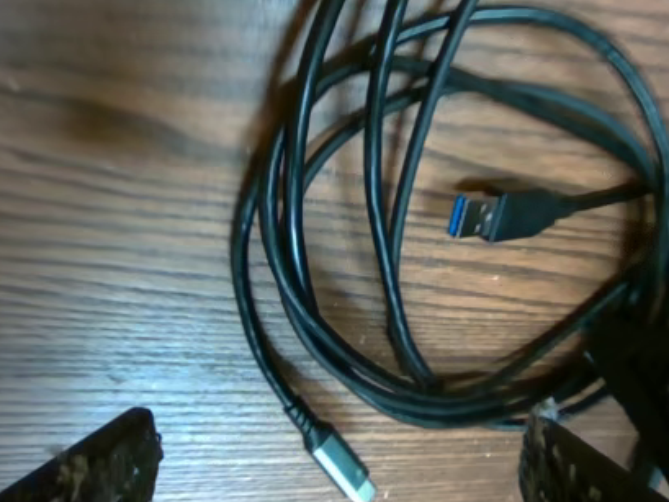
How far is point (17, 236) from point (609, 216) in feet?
0.59

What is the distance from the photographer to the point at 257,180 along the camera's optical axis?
5.61 inches

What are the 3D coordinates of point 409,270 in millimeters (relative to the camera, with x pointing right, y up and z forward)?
(24, -6, 166)

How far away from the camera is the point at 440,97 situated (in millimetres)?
149

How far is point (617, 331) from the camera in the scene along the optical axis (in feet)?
0.61

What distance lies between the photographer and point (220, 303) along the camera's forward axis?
15.5cm

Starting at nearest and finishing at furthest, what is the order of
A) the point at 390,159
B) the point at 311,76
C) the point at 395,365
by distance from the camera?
the point at 311,76, the point at 390,159, the point at 395,365

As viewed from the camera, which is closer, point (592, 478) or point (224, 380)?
point (592, 478)

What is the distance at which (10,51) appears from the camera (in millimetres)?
120

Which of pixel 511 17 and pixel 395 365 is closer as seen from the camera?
pixel 511 17

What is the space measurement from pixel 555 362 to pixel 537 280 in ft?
0.12

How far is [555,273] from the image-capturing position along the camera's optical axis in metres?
0.18

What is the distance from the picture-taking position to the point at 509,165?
0.531ft

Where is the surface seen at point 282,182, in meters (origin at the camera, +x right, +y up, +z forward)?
(-0.014, 0.018, 0.142)

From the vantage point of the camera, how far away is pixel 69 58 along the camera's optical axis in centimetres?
12.3

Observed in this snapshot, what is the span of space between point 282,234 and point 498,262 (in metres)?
0.07

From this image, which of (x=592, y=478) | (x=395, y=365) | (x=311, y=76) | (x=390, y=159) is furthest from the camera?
(x=395, y=365)

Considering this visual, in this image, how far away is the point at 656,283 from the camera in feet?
0.60

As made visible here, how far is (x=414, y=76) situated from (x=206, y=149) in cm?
5.9

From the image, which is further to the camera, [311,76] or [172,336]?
[172,336]

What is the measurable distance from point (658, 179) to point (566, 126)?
0.136 feet

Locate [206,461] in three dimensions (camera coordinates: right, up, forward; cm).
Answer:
(-4.1, -6.9, 17.3)

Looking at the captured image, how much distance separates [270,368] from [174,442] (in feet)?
0.13
